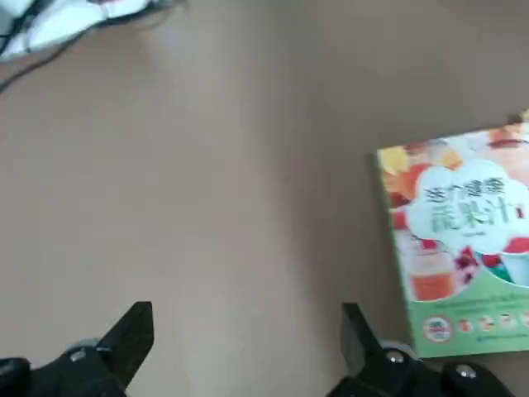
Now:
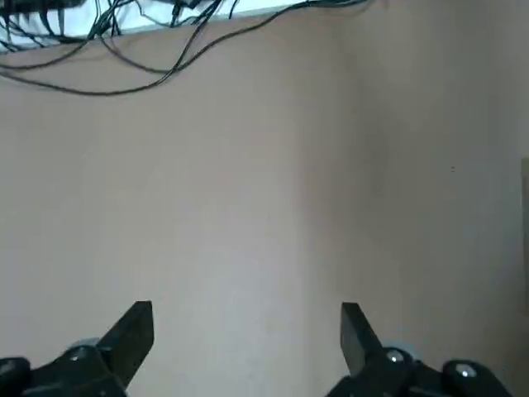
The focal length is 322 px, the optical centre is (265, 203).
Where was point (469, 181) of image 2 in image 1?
[309, 191]
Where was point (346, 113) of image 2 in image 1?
[157, 136]
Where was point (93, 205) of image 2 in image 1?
out of view
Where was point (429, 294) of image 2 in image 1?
[282, 344]
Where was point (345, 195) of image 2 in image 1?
[166, 233]
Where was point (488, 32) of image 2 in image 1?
[304, 16]
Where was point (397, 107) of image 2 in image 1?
[214, 117]
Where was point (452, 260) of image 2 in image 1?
[304, 295]
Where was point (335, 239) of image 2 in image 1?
[160, 289]
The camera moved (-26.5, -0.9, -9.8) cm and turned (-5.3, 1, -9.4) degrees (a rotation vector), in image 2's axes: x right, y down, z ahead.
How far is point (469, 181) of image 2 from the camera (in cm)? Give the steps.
Same point in image 1: (309, 191)
Lens distortion: small
With the camera's turn undone = (309, 191) rotated by (5.3, -1, 9.4) degrees = (307, 168)
Parallax in x = 307 - 469 = -162 px
Pixels from centre = 307 - 265 = 42 px
Depth = (focal length * move right - pixels from centre * move ahead) / parallax = (322 * (-26.5) - 42 * (-9.8)) / (-162) = (-8533 - (-411.6)) / (-162) = -8121.4 / (-162) = 50.1 cm
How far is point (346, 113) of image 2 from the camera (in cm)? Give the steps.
Same point in image 1: (157, 136)
Lens distortion: small
With the camera's turn undone = (157, 136) rotated by (5.3, -1, 9.4) degrees = (163, 86)
Parallax in x = 163 - 346 = -183 px
Pixels from centre = 163 - 265 = -102 px
Depth = (focal length * move right - pixels from centre * move ahead) / parallax = (322 * (-26.5) - (-102) * (-9.8)) / (-183) = (-8533 - 999.6) / (-183) = -9532.6 / (-183) = 52.1 cm
